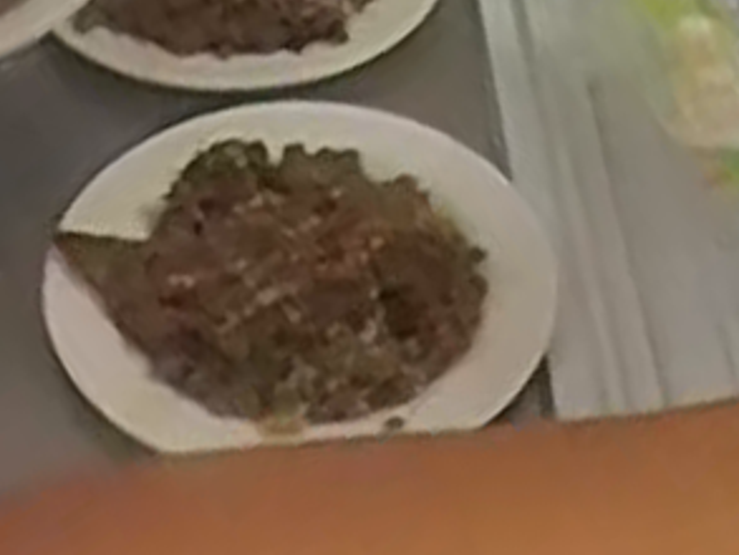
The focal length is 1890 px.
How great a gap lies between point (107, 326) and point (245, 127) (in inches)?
3.66

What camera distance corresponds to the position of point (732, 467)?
0.30 m

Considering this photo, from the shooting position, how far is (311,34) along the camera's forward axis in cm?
64.1

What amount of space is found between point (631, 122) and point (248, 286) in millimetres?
141

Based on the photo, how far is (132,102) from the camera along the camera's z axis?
0.60 metres

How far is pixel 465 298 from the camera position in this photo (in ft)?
1.82

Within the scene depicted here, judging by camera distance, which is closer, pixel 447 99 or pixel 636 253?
pixel 636 253

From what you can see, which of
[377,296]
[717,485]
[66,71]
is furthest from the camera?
[66,71]

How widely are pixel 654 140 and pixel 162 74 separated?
162mm

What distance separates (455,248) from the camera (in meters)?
0.56

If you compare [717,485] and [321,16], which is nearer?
[717,485]

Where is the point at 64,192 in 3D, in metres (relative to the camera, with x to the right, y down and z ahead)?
(-0.093, -0.026, 0.574)

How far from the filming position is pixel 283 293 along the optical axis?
534 mm

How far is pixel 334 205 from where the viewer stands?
1.878 ft

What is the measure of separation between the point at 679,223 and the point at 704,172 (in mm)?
17

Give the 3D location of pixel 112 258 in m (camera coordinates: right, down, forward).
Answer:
(-0.076, -0.006, 0.563)

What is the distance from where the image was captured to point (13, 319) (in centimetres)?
56.3

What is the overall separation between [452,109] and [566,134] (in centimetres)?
4.0

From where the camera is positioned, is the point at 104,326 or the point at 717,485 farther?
the point at 104,326

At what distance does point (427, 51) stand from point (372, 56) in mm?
20

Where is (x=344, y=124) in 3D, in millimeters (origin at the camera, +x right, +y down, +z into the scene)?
(-8, -50, 613)

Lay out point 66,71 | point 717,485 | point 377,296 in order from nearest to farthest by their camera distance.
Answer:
point 717,485 → point 377,296 → point 66,71

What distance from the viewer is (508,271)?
57.9 cm
